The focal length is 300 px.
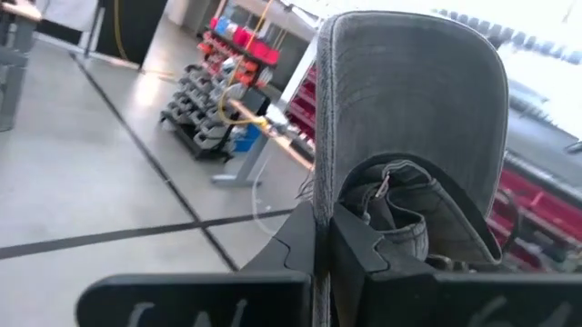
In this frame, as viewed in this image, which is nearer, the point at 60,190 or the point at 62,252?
the point at 62,252

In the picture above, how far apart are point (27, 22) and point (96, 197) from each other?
51.00 inches

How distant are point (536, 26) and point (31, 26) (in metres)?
4.750

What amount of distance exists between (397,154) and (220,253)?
2.182m

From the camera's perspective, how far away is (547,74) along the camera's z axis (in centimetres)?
357.0

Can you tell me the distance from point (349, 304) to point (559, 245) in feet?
16.334

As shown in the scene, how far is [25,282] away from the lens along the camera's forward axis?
1331 millimetres

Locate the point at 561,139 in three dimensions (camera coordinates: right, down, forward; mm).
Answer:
(3706, -369, 4022)

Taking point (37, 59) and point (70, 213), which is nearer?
point (70, 213)

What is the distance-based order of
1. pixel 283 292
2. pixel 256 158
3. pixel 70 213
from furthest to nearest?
pixel 256 158, pixel 70 213, pixel 283 292

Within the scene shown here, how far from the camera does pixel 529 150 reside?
13.687 feet

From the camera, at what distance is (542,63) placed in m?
3.500

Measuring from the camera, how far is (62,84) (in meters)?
3.151

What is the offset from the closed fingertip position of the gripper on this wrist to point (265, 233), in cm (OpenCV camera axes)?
(-26.3, 60.8, 261.1)

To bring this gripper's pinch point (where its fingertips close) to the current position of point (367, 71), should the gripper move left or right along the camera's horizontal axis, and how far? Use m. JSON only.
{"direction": "right", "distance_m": 0.030}

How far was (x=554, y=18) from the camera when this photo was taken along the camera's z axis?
3.174 m

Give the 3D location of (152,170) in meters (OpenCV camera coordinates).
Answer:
(-1.267, 0.038, 2.634)

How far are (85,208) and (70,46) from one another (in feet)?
11.430

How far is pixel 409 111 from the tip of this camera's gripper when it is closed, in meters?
0.101

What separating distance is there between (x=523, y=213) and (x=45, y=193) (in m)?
5.194

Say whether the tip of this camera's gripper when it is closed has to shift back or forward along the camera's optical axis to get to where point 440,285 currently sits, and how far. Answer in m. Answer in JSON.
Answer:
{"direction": "back", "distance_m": 0.075}

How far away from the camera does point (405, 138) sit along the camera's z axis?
177 millimetres

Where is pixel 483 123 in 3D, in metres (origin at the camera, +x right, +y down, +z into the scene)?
(0.110, -0.025, 0.168)

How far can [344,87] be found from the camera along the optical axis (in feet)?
0.505

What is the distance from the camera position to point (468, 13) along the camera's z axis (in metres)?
3.661

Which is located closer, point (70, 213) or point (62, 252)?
point (62, 252)

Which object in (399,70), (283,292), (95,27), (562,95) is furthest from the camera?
(95,27)
